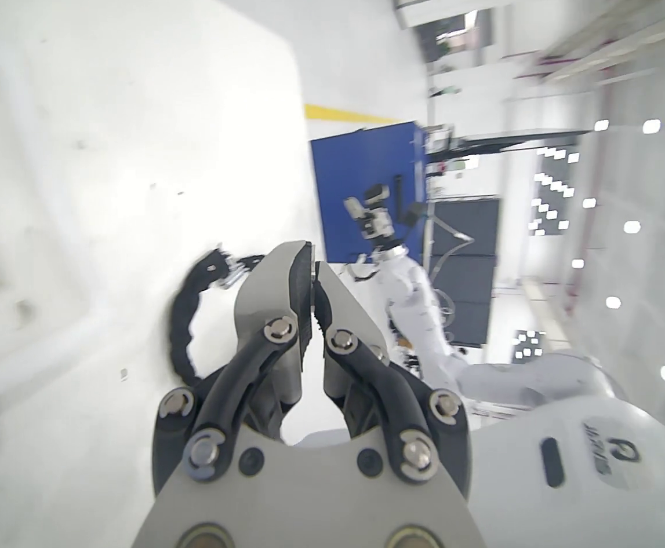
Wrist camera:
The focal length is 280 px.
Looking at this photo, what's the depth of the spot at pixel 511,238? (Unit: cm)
618.5 centimetres

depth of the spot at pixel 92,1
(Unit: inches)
7.8 inches

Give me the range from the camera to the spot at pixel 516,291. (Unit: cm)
633.7 centimetres

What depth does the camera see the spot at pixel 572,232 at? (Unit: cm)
572.2 centimetres

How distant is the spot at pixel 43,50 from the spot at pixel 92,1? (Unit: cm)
7.4 centimetres

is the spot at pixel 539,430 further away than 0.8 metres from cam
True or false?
False

